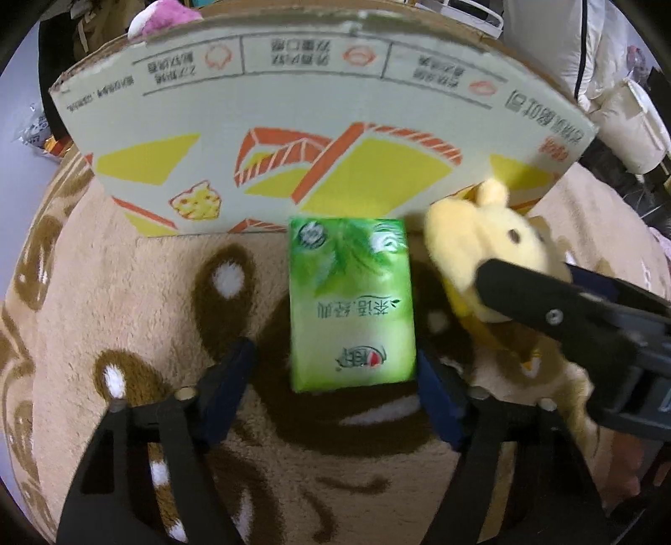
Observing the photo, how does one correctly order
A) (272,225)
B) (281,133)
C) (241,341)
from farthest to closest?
(272,225), (241,341), (281,133)

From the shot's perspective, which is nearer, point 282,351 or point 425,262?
point 282,351

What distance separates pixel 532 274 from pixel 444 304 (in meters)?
0.066

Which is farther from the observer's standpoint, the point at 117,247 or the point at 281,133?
the point at 117,247

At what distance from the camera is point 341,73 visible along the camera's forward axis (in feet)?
0.187

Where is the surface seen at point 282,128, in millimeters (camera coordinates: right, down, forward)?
(-17, -48, 75)

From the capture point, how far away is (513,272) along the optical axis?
2.84 inches

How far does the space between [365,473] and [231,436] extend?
0.215 feet

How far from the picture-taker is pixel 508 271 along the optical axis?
74 millimetres

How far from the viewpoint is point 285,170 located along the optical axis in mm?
93

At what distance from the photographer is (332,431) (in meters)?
0.103

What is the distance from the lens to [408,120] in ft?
0.237

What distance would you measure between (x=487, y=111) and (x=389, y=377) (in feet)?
0.348

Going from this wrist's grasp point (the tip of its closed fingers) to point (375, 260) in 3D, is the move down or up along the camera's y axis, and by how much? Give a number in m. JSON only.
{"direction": "up", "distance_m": 0.040}

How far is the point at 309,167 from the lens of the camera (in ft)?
0.305

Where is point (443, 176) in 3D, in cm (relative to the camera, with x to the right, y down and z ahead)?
(4.7, -4.1, 9.6)

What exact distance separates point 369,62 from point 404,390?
133 mm

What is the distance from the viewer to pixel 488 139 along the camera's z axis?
76mm

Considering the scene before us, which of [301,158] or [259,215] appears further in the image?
[259,215]

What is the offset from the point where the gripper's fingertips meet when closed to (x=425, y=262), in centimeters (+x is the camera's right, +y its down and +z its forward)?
(5.3, -4.1, 0.8)

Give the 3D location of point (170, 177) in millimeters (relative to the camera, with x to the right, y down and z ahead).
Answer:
(-67, -40, 87)

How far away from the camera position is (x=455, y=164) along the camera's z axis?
89 mm

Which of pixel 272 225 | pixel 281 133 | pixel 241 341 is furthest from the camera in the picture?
pixel 272 225

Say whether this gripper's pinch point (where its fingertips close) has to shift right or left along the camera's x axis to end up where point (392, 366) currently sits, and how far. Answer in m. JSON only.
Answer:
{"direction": "right", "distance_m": 0.024}

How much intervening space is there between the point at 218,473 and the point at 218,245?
0.379 ft

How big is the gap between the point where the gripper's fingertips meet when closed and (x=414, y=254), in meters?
0.066

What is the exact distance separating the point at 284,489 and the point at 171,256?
0.131 metres
